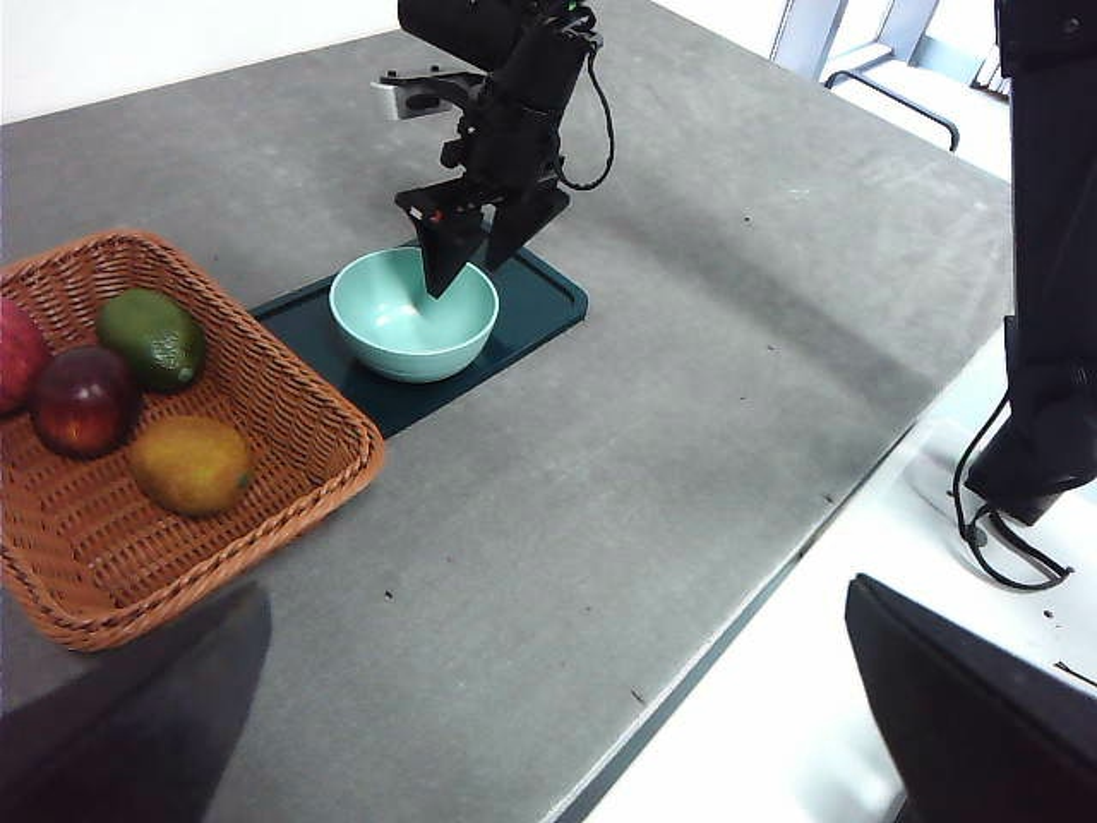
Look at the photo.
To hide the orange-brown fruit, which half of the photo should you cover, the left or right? Left
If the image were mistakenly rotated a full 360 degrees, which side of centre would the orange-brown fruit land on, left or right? Left
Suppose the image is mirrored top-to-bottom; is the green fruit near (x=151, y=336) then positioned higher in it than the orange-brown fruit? No
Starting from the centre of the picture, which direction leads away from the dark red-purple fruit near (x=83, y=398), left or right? Right
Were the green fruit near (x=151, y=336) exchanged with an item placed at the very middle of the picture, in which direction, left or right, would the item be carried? Left
